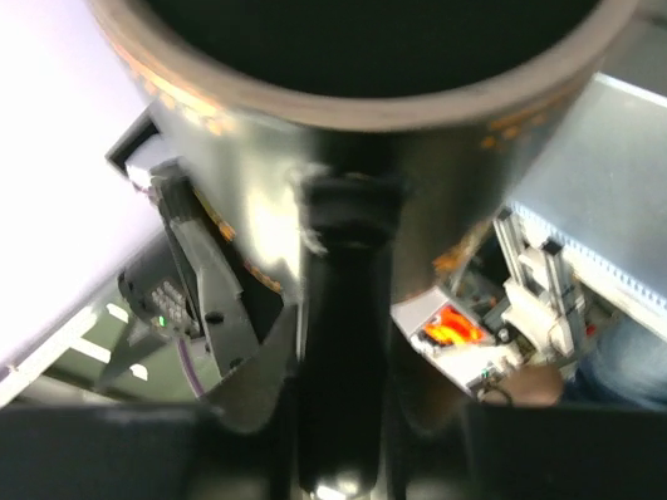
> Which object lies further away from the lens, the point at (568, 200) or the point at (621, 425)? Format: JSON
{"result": "point at (568, 200)"}
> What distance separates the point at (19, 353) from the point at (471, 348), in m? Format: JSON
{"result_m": 0.870}
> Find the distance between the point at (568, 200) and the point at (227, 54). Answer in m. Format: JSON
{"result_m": 0.651}
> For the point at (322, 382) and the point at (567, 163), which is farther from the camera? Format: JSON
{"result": "point at (567, 163)"}
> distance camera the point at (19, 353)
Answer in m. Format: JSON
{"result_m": 0.835}
